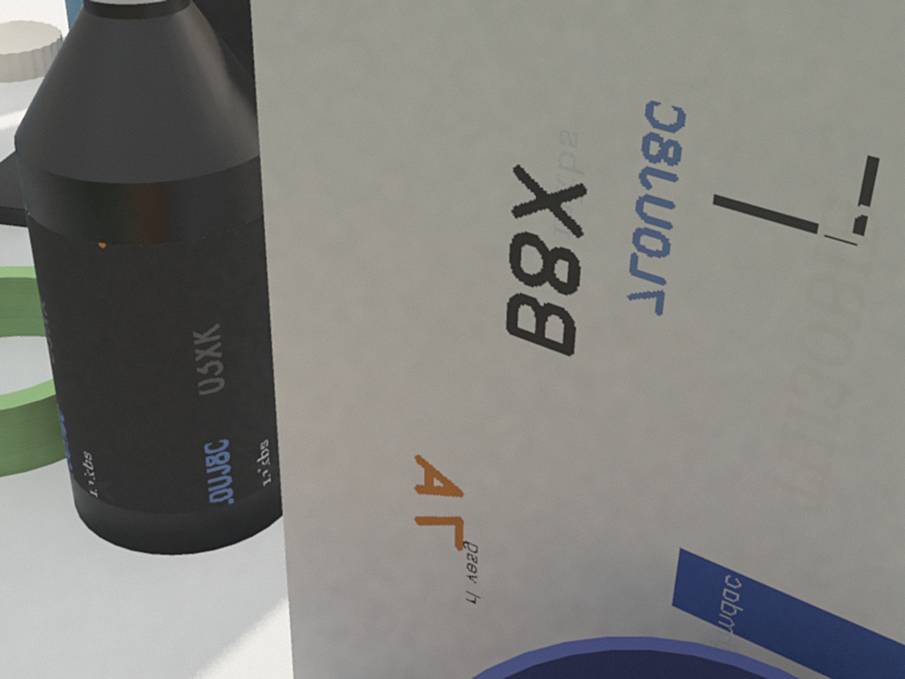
How far is pixel (388,306) from where the picture was taken in centimetres? Roughly is fine. The depth is 25 centimetres.
How distant is pixel (322,287) from pixel (807,286) in centimetres? Roughly is fine. 10 centimetres or so.
Pixel (902,614) or pixel (30,531): which one is farther away from the camera? Pixel (30,531) is deeper.
How much distance separates the camera from pixel (807,286) in centimetres? Roughly is fine. It's 19 centimetres away.
What depth would a depth sensor at the camera report for pixel (294,41) in centimetres? Roughly is fine. Pixel (294,41) sits about 23 centimetres away.
dist pixel (388,306) to pixel (294,41) in centimetres? Roughly is fine. 5 centimetres or so.
